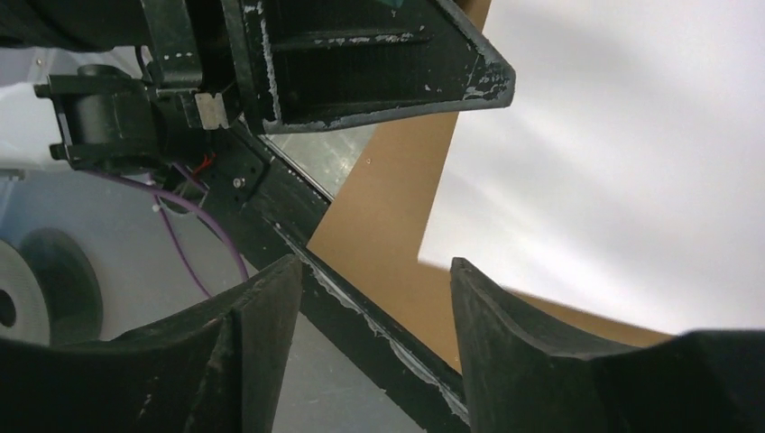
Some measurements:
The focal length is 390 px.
Ignoring left-right and up-down, how far ahead of the fingers along the gripper's pointing direction is the backing board at pixel [387, 217]? (in inches)
Answer:
6.3 inches.
